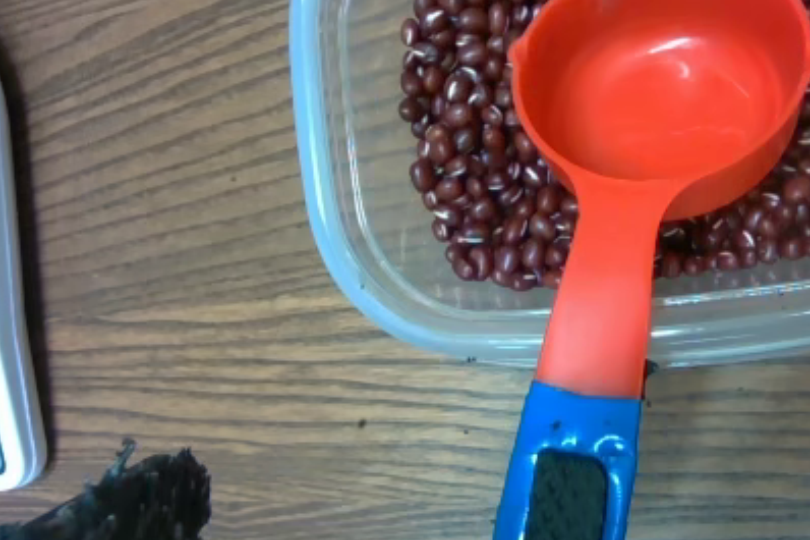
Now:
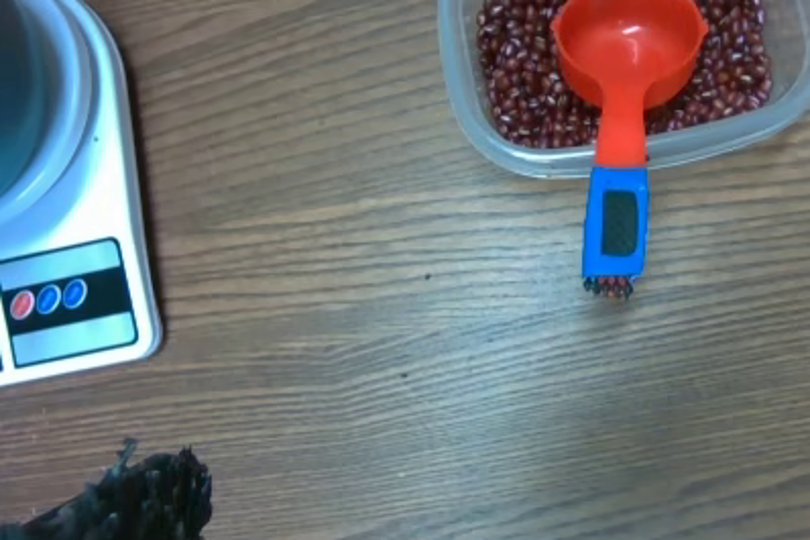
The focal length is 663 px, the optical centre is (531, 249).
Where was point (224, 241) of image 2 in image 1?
[118, 338]
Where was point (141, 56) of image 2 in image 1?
[31, 77]
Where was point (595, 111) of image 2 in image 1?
hidden
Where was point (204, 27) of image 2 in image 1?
[100, 36]
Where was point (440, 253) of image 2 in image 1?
[380, 390]
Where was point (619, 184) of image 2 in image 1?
[575, 433]
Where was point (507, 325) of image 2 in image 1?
[471, 514]
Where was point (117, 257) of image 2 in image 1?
out of view
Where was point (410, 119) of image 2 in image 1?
hidden
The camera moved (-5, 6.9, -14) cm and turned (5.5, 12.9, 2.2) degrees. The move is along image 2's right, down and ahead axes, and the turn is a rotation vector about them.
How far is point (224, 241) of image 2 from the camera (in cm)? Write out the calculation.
Match in image 1: (118, 338)
Lens distortion: small
Corrected for the turn = (118, 338) rotated by (-5.5, -12.9, -2.2) degrees = (-135, 451)
Shift in x = -135 - 224 = -359 px
Pixels from centre = -135 - 531 = -666 px
Depth = (focal length × move right - pixels from centre × move ahead) / shift = (663 × (-5) - (-666) × (-14)) / (-359) = (-3315 - 9324) / (-359) = -12639 / (-359) = 35.2 cm
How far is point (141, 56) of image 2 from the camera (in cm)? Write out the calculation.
Match in image 1: (31, 77)
Lens distortion: small
Corrected for the turn = (31, 77) rotated by (-5.5, -12.9, -2.2) degrees = (-248, 138)
Shift in x = -248 - 141 = -389 px
Pixels from centre = -248 - 531 = -779 px
Depth = (focal length × move right - pixels from centre × move ahead) / shift = (663 × (-5) - (-779) × (-14)) / (-389) = (-3315 - 10906) / (-389) = -14221 / (-389) = 36.6 cm
